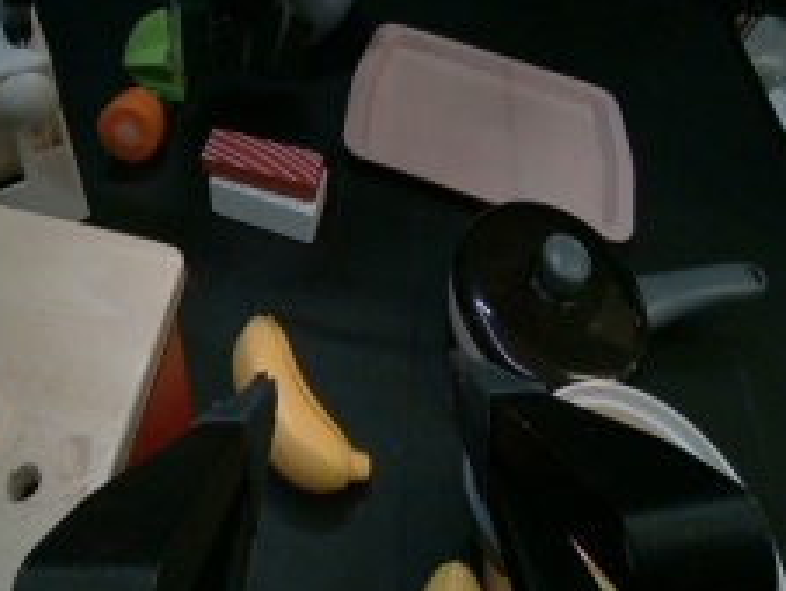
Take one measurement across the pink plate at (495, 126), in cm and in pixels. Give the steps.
Real size ≈ 24.2 cm
Opposite edges: (354, 85), (633, 171)
Size in the image = √((633 - 354)² + (171 - 85)²) = 292 px
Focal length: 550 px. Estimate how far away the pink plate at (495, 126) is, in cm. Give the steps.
Depth = focal length · real size / size in the image = 550 · 24.2 / 292 = 45.6 cm
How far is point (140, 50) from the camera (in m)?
0.378
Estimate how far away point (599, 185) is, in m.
0.454
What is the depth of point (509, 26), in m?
0.566
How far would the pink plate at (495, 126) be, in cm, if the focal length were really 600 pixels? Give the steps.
Depth = focal length · real size / size in the image = 600 · 24.2 / 292 = 49.7 cm
